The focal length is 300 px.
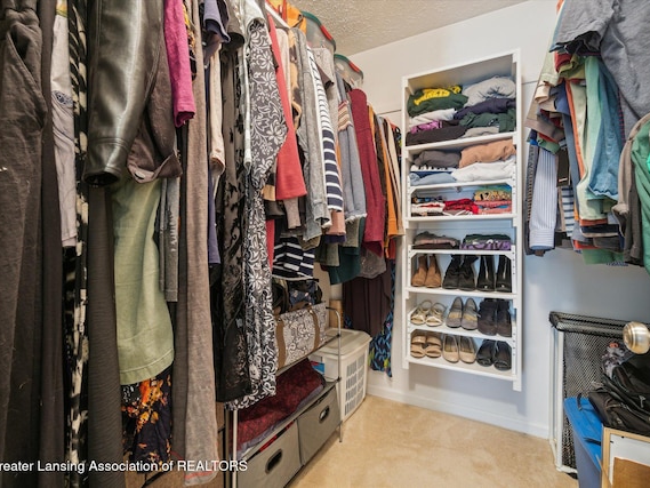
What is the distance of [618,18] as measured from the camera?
771mm

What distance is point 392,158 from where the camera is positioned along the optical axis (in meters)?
1.80

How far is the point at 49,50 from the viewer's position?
0.49 m

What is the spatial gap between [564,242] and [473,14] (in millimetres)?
1431

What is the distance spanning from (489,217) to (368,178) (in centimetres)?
69

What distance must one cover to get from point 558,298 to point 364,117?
1.41 m

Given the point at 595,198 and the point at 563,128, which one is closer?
the point at 595,198

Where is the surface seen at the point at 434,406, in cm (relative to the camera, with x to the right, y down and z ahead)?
(69, 103, 195)

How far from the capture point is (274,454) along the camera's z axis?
45.8 inches

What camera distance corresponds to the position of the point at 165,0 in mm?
638

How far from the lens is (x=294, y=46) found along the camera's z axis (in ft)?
3.49

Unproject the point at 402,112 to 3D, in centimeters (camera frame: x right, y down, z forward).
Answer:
(45, -77, 180)

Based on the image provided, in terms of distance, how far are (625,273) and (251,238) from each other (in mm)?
1822

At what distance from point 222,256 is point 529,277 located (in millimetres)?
1715

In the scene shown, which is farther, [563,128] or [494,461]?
[494,461]

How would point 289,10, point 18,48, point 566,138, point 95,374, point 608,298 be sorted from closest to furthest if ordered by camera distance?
point 18,48, point 95,374, point 566,138, point 289,10, point 608,298

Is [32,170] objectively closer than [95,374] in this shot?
Yes

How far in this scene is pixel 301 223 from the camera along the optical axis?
38.6 inches

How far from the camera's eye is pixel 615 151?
823mm

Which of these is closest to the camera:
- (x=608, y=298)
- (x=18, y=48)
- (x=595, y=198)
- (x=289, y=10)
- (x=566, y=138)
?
(x=18, y=48)

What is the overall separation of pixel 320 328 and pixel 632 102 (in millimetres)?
1248

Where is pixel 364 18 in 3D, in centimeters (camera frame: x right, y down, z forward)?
(24, -134, 182)

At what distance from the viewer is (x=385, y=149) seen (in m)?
1.68
